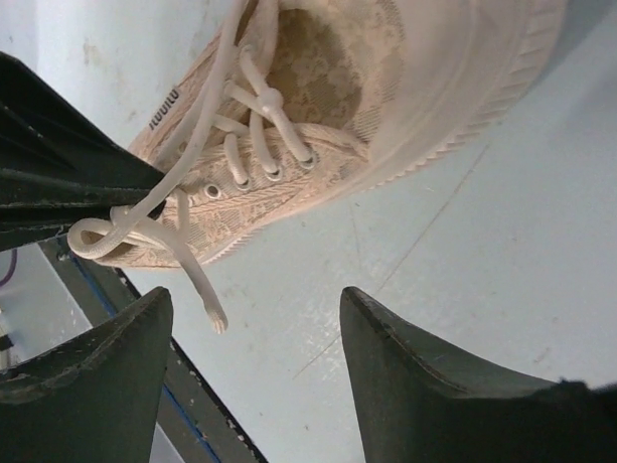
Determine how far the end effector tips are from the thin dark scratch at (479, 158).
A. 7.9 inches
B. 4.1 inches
B.
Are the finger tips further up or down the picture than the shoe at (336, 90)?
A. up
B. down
B.
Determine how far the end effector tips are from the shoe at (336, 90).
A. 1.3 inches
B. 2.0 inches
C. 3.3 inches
C.
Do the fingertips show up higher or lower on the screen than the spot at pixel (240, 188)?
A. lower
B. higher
A.
